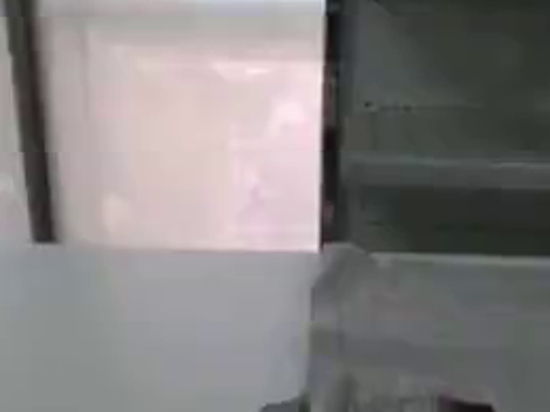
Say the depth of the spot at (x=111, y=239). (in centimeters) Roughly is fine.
175 cm.

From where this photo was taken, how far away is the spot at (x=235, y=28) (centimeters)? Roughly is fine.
156 cm.

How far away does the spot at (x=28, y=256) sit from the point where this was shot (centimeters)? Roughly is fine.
47 cm.

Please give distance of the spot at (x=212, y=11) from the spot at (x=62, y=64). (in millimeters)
372 mm.

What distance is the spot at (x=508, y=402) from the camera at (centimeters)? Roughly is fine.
30 cm.

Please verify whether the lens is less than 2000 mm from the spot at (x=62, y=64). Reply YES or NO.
YES.

